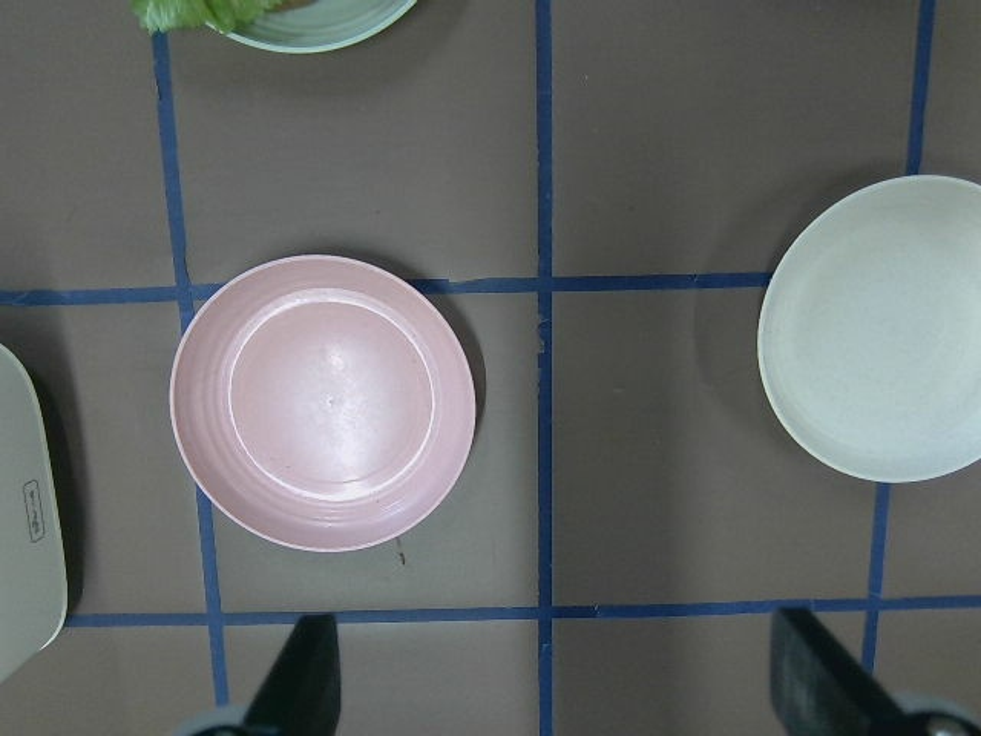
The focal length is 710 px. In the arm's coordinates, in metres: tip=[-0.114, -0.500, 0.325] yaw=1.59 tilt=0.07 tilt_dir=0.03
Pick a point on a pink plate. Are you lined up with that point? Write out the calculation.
Pink plate: at (322, 402)
Spot straight below the gripper: (512, 366)
Gap right in the picture ≈ -0.132 m
Gap up in the picture ≈ -0.023 m
Picture right, in the arm's axes = (cos(yaw), sin(yaw)) = (cos(1.59), sin(1.59)) = (-0.019, 1.000)
Picture up, in the arm's axes = (-sin(yaw), cos(yaw)) = (-1.000, -0.019)
Move = gap right * picture right + gap up * picture up = -0.132 * (-0.019, 1.000) + (-0.023) * (-1.000, -0.019) = (0.026, -0.132) m
Goal = tip + move = (-0.114, -0.500) + (0.026, -0.132) = (-0.088, -0.632) m
Distance to move = sqrt(0.026^2 + (-0.132)^2) = 0.135 m
Lined up (within 0.02 m)? 0.135 >= 0.02, so no
